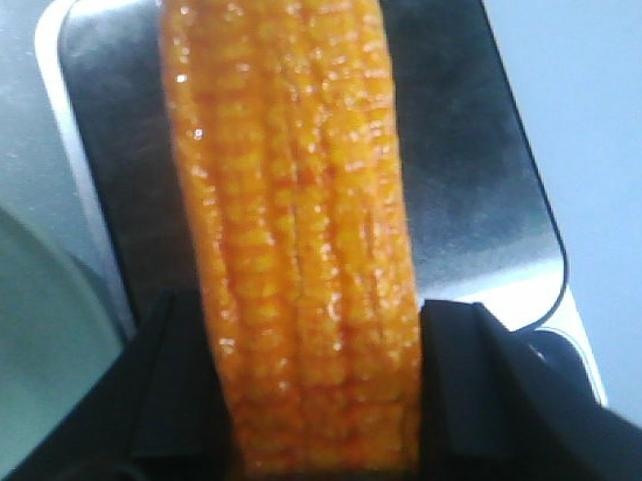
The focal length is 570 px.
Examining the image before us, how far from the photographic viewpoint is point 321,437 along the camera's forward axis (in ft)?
0.31

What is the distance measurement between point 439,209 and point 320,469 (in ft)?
0.35

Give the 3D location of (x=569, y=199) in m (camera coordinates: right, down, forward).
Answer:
(0.104, -0.018, 0.241)

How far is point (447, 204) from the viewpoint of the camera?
0.18 meters

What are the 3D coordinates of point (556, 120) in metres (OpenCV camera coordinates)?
(0.100, -0.051, 0.242)

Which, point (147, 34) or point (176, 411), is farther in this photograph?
point (147, 34)

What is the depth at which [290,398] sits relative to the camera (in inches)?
3.65

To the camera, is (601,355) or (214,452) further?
(601,355)

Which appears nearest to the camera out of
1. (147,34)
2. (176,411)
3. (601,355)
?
(176,411)

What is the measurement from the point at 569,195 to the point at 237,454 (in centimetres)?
19.5

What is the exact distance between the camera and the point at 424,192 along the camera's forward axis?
0.601 ft

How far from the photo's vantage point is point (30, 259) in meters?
0.17

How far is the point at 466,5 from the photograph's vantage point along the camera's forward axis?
0.19m

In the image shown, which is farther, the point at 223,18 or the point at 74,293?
the point at 74,293

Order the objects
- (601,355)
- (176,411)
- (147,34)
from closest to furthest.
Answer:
(176,411), (147,34), (601,355)

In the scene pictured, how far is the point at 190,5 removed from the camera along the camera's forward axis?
0.291ft

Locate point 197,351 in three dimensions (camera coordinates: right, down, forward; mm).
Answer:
(-20, 18, 95)

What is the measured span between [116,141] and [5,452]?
0.330 ft

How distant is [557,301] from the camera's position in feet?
0.64

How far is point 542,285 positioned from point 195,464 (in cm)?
14.6

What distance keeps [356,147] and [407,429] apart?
0.153 feet

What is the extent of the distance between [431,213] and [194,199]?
4.25 inches

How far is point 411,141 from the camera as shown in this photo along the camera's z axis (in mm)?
183
